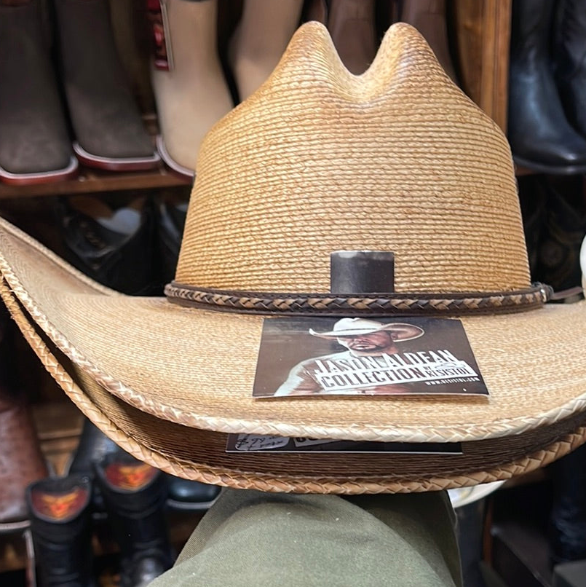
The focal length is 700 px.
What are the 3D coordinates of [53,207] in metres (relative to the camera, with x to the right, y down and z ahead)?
(-0.45, -0.16, 1.33)

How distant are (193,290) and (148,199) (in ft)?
2.51

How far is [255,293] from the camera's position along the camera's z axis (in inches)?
22.3

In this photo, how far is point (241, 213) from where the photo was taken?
0.59 m

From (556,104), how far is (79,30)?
854mm

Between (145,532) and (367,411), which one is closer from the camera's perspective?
(367,411)

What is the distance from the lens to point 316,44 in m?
0.63

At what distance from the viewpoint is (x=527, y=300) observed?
0.61 meters

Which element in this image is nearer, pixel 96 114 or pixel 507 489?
pixel 96 114

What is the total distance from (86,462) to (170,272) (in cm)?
39

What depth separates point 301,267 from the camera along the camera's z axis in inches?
22.2

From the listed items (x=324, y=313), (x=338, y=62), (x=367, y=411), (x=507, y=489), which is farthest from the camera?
(x=507, y=489)

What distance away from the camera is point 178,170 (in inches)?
47.2

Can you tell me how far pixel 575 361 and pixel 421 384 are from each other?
122 millimetres

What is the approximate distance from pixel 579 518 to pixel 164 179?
3.30 ft

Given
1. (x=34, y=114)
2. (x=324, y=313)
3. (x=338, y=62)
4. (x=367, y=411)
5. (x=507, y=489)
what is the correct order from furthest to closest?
(x=507, y=489), (x=34, y=114), (x=338, y=62), (x=324, y=313), (x=367, y=411)

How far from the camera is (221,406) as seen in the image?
16.8 inches

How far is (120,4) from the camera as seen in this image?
4.40 ft

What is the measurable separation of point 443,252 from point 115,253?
83cm

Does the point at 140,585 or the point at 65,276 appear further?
the point at 140,585

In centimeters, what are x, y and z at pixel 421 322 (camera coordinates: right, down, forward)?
(10, 2, 53)

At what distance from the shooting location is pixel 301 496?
46cm

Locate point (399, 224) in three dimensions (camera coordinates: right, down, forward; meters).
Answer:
(0.09, -0.06, 0.56)
